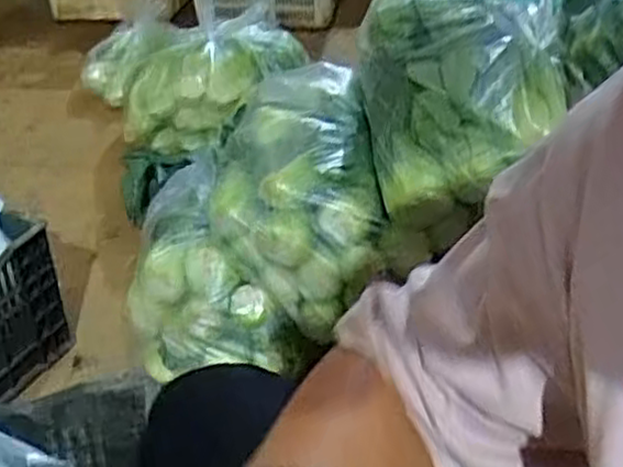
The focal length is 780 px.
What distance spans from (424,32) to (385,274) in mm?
296

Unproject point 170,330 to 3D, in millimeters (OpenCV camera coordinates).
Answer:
(-184, 126, 1023)

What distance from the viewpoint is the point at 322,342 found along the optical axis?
1.027 metres

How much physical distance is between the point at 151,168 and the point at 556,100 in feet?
2.676

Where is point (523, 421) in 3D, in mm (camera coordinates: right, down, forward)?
(88, 78, 330)

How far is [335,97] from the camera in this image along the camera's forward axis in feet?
3.435

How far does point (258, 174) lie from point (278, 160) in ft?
0.101

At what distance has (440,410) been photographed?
354mm

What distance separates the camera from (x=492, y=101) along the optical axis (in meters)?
0.854

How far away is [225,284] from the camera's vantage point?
1004mm

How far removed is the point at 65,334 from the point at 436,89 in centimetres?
67.6

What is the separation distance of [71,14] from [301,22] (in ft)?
2.361

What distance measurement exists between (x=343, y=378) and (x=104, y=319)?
38.30 inches

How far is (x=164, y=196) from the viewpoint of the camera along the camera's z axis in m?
1.158

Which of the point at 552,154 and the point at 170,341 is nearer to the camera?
the point at 552,154

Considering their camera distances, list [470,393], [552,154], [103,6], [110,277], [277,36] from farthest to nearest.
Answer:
[103,6] > [277,36] > [110,277] > [470,393] > [552,154]

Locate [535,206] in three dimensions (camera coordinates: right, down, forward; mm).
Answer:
(87, -11, 304)

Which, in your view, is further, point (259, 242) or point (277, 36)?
point (277, 36)

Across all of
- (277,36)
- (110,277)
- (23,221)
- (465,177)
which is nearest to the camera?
(465,177)

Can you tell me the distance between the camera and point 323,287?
0.984 metres

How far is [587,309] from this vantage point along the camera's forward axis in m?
0.272

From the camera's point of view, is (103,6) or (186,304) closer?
(186,304)

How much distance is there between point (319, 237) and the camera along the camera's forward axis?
953 millimetres
